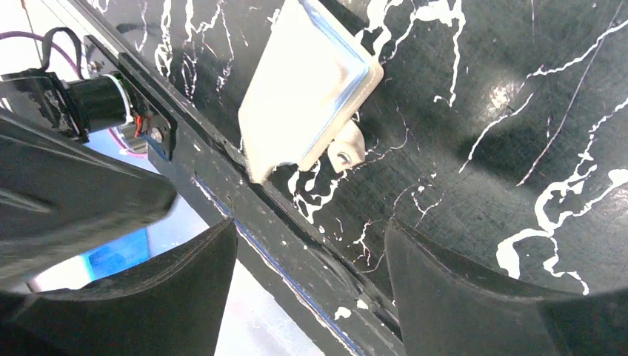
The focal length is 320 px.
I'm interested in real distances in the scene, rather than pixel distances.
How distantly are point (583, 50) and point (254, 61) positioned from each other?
20.4 cm

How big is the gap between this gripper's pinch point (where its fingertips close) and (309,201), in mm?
131

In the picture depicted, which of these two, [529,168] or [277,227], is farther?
[277,227]

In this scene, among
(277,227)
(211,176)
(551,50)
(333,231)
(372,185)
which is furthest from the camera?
(211,176)

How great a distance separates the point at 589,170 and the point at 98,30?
504 millimetres

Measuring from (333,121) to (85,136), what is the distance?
328 mm

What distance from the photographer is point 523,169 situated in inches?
6.48

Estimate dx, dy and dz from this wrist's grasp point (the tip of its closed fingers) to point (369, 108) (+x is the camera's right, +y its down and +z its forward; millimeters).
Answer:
(37, -66, 57)

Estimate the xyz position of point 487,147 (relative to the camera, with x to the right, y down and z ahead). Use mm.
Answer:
(93, -18, 171)

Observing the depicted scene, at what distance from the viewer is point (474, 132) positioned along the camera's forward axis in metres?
0.172

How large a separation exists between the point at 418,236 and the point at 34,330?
0.105 meters

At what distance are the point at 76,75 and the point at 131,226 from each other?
50.1 cm

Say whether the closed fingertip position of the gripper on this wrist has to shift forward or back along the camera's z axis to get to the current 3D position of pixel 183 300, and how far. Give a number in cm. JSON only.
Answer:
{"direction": "back", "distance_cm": 6.2}

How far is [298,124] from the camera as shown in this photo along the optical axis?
8.44 inches

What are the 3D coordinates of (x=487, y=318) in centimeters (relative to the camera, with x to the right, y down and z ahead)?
(3.3, 2.6, 6.1)

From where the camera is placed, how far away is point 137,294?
6.5 cm

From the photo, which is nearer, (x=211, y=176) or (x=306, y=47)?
(x=306, y=47)

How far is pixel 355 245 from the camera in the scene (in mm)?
266

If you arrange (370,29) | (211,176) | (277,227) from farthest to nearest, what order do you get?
(211,176) > (277,227) > (370,29)

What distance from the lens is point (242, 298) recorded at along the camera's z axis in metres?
0.450

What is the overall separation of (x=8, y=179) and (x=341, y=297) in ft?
0.886

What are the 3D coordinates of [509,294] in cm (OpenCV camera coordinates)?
(3.8, 2.2, 6.2)

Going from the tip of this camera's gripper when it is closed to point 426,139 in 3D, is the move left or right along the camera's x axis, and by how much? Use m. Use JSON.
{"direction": "right", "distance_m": 0.068}

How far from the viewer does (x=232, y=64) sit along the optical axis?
271mm

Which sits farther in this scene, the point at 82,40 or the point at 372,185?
the point at 82,40

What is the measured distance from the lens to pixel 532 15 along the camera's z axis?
0.452 ft

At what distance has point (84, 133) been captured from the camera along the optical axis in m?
0.373
